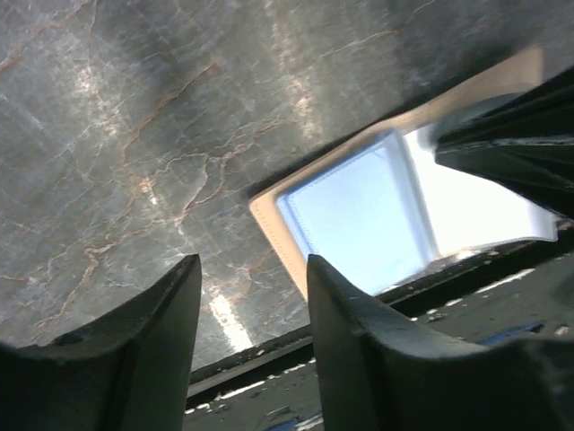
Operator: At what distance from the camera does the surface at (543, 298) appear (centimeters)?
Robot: approx. 30.7 centimeters
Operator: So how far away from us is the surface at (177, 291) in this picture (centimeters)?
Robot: approx. 10.3 centimeters
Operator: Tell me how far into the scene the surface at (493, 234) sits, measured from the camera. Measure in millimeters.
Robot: approx. 234 millimeters
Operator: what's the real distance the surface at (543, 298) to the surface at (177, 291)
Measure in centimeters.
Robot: approx. 30.6 centimeters
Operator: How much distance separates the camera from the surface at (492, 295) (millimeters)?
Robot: approx. 292 millimeters
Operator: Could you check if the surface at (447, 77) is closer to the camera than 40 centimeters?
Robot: yes
